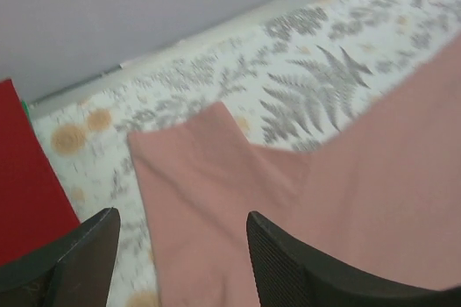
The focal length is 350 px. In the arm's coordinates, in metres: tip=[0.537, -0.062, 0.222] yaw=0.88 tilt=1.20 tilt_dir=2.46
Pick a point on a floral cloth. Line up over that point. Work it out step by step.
Floral cloth: at (294, 75)
Where the gripper would land: (187, 259)
Error right in the image ≈ 0.123 m
Error up in the image ≈ 0.206 m
Image right, in the arm's axes = (cos(yaw), sin(yaw)) = (cos(0.88), sin(0.88)) = (0.637, 0.771)
Image up, in the arm's axes = (-sin(yaw), cos(yaw)) = (-0.771, 0.637)
Move = error right * image right + error up * image up = 0.123 * (0.637, 0.771) + 0.206 * (-0.771, 0.637) = (-0.080, 0.226) m
New position = tip + move = (0.537, -0.062) + (-0.080, 0.226) = (0.457, 0.164) m
Length of the move = sqrt((-0.080)^2 + 0.226^2) = 0.240 m
Lined up before moving (within 0.02 m)? 0.240 >= 0.02, so no
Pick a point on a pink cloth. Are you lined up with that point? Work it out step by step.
Pink cloth: at (379, 198)
Where the gripper would land: (187, 259)
Error right in the image ≈ 0.198 m
Error up in the image ≈ 0.060 m
Image right, in the arm's axes = (cos(yaw), sin(yaw)) = (cos(0.88), sin(0.88)) = (0.637, 0.771)
Image up, in the arm's axes = (-sin(yaw), cos(yaw)) = (-0.771, 0.637)
Move = error right * image right + error up * image up = 0.198 * (0.637, 0.771) + 0.060 * (-0.771, 0.637) = (0.080, 0.191) m
New position = tip + move = (0.537, -0.062) + (0.080, 0.191) = (0.617, 0.129) m
Length of the move = sqrt(0.080^2 + 0.191^2) = 0.207 m
Lined up (within 0.02 m)? 0.207 >= 0.02, so no
